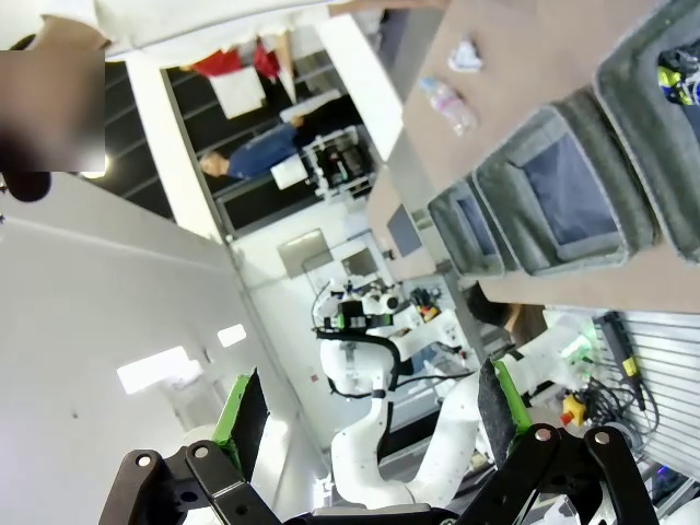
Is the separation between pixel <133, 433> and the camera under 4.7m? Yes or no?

Yes

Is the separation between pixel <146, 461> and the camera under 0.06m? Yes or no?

No

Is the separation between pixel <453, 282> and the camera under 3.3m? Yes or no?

Yes

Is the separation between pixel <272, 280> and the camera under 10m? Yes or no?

Yes

